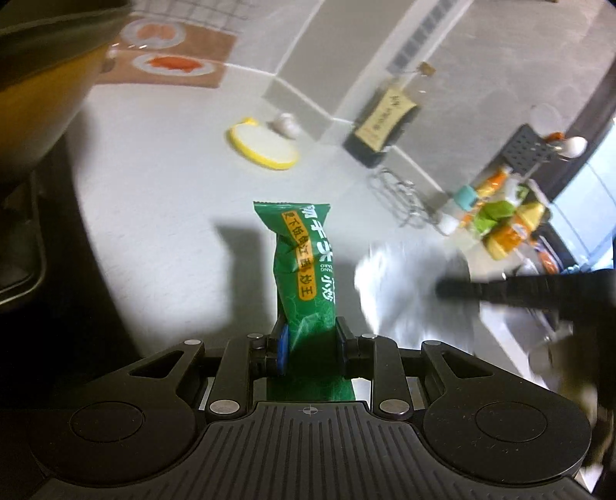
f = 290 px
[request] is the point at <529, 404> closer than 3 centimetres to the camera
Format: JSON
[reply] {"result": false}
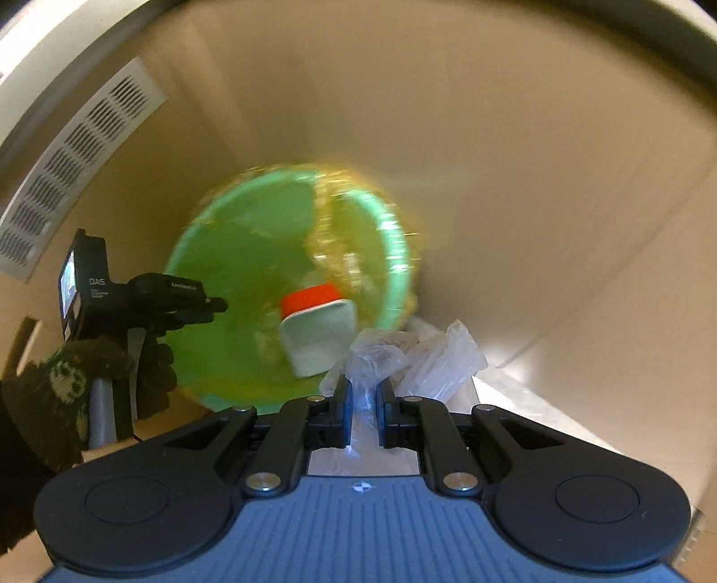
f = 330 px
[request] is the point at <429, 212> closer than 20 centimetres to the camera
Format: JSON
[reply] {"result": false}
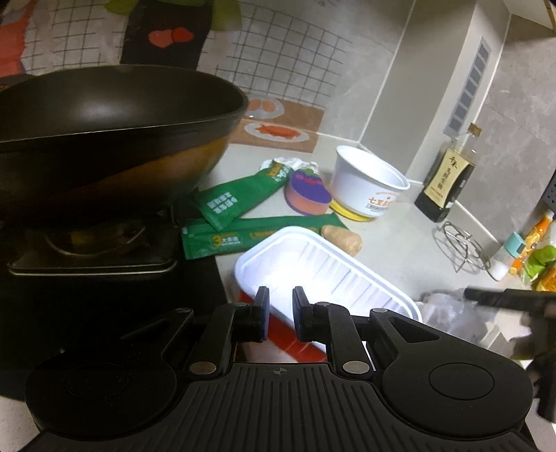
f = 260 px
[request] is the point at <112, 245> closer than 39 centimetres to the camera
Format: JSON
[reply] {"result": true}
